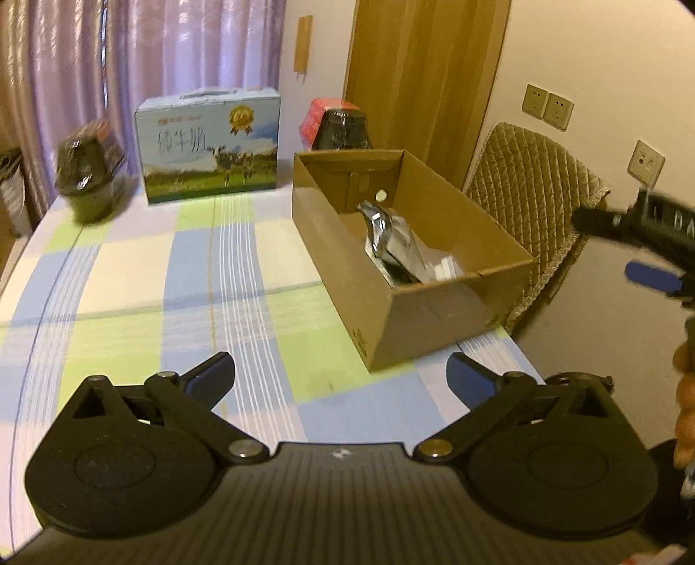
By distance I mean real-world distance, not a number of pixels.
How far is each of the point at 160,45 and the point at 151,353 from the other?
1382mm

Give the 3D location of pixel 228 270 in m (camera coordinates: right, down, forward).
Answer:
(-0.170, -0.011, 0.460)

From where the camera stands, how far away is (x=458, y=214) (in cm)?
47.0

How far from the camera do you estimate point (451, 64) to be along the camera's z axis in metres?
0.743

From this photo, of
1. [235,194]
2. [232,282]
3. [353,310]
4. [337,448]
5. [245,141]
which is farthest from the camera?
[235,194]

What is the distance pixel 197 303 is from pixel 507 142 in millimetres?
888

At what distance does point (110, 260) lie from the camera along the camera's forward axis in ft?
1.429

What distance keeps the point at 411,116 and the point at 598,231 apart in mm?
800

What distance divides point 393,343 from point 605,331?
732 mm

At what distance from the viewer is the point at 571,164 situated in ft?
2.056

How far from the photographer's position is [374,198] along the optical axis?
0.615m

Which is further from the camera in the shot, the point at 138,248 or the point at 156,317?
the point at 138,248

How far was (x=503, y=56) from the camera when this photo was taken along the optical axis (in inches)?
29.72

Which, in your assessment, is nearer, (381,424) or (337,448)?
(337,448)

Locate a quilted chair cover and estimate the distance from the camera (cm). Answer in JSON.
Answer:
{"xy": [534, 183], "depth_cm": 74.2}

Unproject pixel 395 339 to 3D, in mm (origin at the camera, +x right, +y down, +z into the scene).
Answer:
(55, 63, 330)

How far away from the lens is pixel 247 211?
1.911 feet

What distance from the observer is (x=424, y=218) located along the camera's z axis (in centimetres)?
55.7
